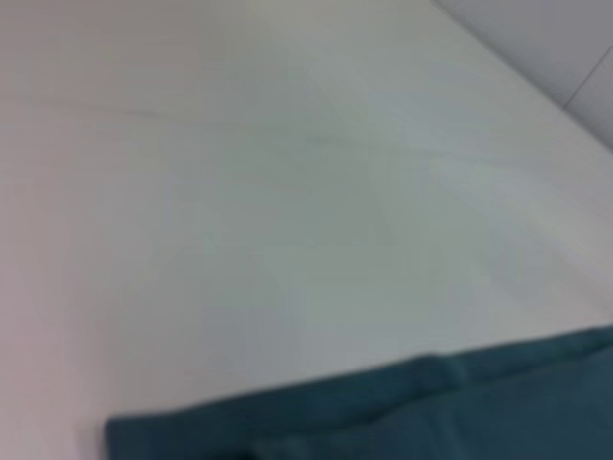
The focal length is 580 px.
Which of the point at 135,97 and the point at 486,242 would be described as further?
the point at 486,242

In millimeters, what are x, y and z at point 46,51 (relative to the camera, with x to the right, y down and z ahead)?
(-168, -121, 390)

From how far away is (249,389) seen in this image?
25.2cm

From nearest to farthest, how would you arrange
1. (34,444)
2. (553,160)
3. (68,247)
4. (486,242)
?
1. (34,444)
2. (68,247)
3. (486,242)
4. (553,160)

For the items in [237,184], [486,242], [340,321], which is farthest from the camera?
[486,242]

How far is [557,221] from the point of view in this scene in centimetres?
56.2

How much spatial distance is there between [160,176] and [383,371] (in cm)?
16.7

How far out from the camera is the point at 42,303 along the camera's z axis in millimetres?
240

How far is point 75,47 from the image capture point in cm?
41.1

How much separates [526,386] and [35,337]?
253 millimetres

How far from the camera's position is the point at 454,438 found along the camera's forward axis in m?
0.272

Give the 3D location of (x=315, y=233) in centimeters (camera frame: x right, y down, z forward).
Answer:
(1.0, 0.0, 36.7)

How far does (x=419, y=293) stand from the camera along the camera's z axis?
365 mm

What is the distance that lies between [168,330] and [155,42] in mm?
300

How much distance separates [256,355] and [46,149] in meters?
0.160

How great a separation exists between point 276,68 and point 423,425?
378 mm

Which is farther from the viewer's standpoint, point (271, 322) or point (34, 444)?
point (271, 322)

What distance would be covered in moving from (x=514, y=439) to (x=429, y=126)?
38.6 cm

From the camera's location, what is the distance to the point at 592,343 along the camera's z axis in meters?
0.400

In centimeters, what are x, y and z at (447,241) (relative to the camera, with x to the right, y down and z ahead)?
(11.0, 0.5, 43.6)

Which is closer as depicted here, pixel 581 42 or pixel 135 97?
pixel 135 97

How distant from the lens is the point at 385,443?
0.824 feet

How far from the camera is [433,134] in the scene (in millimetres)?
598
